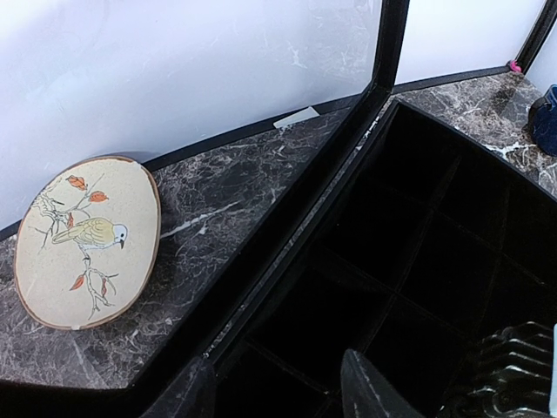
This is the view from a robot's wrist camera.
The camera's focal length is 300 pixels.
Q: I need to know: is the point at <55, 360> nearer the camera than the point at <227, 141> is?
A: yes
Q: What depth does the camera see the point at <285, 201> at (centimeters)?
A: Its depth is about 21.2 centimeters.
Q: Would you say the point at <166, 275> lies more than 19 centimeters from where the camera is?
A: yes
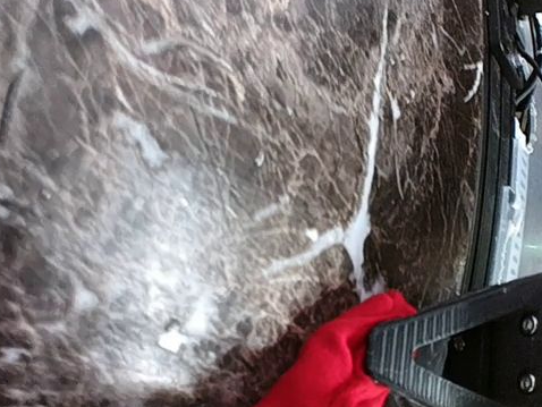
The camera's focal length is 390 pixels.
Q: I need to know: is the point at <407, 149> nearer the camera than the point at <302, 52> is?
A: no
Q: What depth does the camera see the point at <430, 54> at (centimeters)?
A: Its depth is about 17.8 centimeters.
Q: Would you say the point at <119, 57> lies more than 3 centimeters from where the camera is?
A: yes
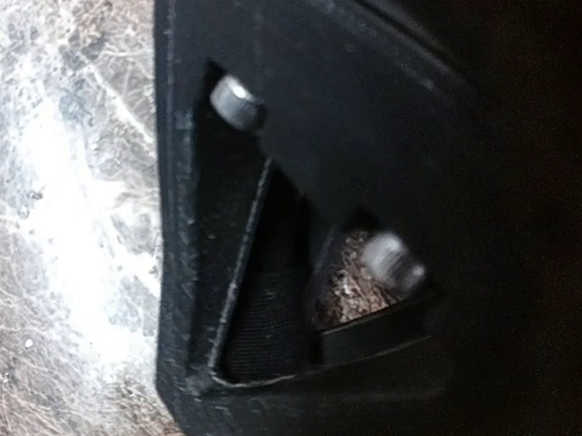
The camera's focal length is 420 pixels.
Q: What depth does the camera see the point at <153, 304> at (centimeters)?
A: Its depth is about 9.2 centimeters.
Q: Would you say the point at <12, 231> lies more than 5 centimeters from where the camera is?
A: yes
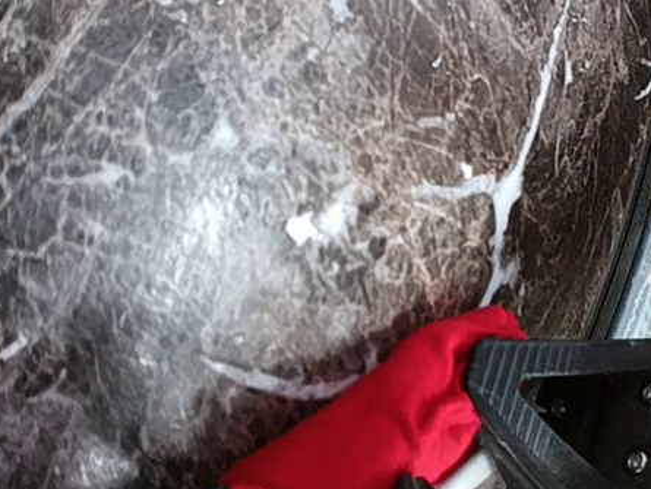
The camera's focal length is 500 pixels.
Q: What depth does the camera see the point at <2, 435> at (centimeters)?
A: Its depth is about 6.9 centimeters.
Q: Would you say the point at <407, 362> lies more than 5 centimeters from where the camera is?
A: yes
